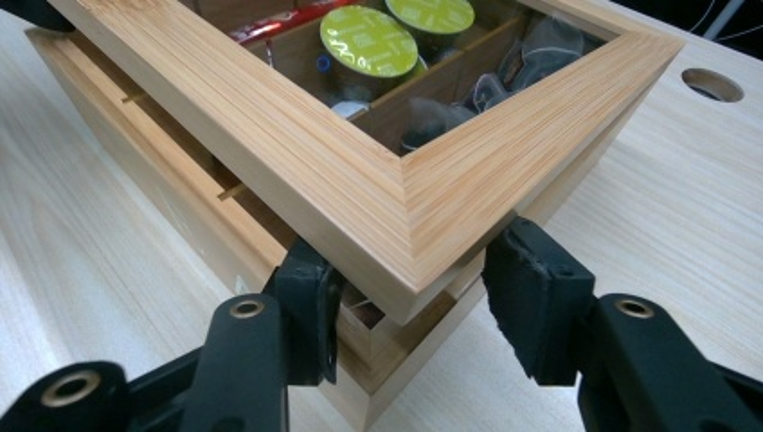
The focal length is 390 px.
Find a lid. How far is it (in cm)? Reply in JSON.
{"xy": [366, 40], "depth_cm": 20.3}
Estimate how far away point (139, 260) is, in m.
0.197
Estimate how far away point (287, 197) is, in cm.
8.0
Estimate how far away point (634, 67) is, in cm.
16.7
